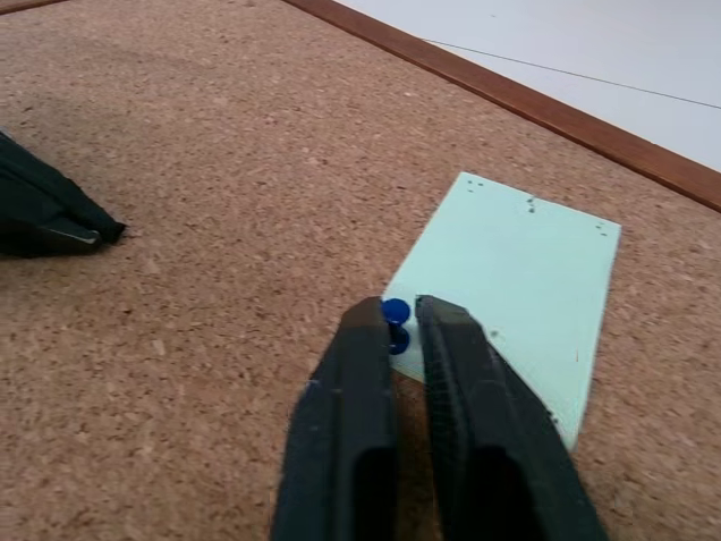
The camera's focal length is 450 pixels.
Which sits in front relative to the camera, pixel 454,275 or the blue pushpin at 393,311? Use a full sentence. Of pixel 454,275 and the blue pushpin at 393,311, the one in front from the camera's view is the blue pushpin at 393,311.
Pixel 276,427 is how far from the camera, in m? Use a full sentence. The camera sees pixel 276,427 at a depth of 0.090 metres.
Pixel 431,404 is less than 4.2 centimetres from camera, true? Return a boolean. False
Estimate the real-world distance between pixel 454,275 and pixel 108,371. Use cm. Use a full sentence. Pixel 108,371 lies at a distance from pixel 454,275 of about 8.5 centimetres.
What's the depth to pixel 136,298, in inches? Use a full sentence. Looking through the camera, pixel 136,298 is about 4.3 inches away.
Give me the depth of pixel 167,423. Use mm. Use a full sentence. In camera coordinates, pixel 167,423 has a depth of 89 millimetres.
